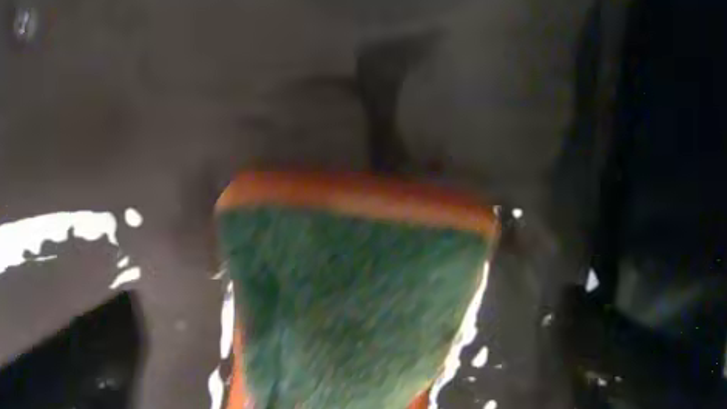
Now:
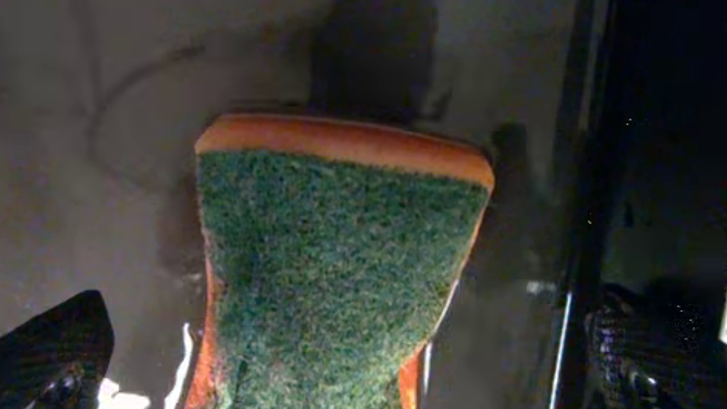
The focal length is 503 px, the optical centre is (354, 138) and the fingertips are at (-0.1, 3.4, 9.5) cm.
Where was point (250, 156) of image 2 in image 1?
[266, 214]
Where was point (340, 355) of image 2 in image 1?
[356, 398]
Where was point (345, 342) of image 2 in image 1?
[360, 387]
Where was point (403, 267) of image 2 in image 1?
[412, 315]
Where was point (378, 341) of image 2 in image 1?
[390, 385]
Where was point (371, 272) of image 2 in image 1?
[382, 320]
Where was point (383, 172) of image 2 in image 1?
[390, 225]
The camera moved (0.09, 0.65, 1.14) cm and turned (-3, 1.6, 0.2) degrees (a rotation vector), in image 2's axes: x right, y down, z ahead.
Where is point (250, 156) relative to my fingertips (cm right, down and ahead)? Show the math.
Same point in image 1: (266, 214)
Lens distortion: small
With the camera's turn undone = (266, 214) rotated by (3, -1.6, -0.2) degrees = (252, 188)
Disparity in y = 188 - 156 = 32 px
Pixels from centre = 188 - 138 = 50 px
Depth = (focal length * move down - pixels from centre * move ahead) / disparity = (503 * 0.65 - 50 * 1.14) / 32 = (326.95 - 57) / 32 = 269.95 / 32 = 8.4 cm
Right of the camera = (x - centre x) * depth / focal length = (250 - 354) * 8.4 / 503 = -1.7 cm
Down from the camera = (y - centre y) * depth / focal length = (156 - 138) * 8.4 / 503 = 0.3 cm
From the fingertips = (right, down, depth) - fingertips = (-1.7, 0.3, 8.4) - (-0.1, 3.4, 9.5) = (-1.6, -3.1, -1.1) cm
If I closed now, would that point be between the fingertips? no
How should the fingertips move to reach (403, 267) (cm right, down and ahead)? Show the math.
Same point in image 1: (412, 315)
Lens distortion: small
With the camera's turn undone = (412, 315) rotated by (3, -1.6, -0.2) degrees = (398, 285)
Disparity in y = 285 - 267 = 18 px
Pixels from centre = 285 - 138 = 147 px
Depth = (focal length * move down - pixels from centre * move ahead) / disparity = (503 * 0.65 - 147 * 1.14) / 18 = (326.95 - 167.58) / 18 = 159.37 / 18 = 8.9 cm
Right of the camera = (x - centre x) * depth / focal length = (403 - 354) * 8.9 / 503 = 0.9 cm
Down from the camera = (y - centre y) * depth / focal length = (267 - 138) * 8.9 / 503 = 2.3 cm
From the fingertips = (right, down, depth) - fingertips = (0.9, 2.3, 8.9) - (-0.1, 3.4, 9.5) = (1.0, -1.1, -0.6) cm
If I closed now, would that point be between the fingertips? maybe
